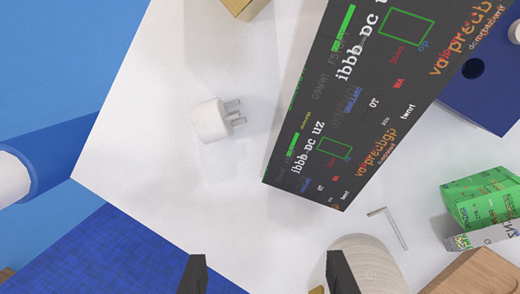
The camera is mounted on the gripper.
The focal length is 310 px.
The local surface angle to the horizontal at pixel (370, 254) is 87 degrees.
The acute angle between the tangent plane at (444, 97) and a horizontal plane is 1 degree.
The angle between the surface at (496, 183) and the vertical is 0 degrees.
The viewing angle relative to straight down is 20 degrees.
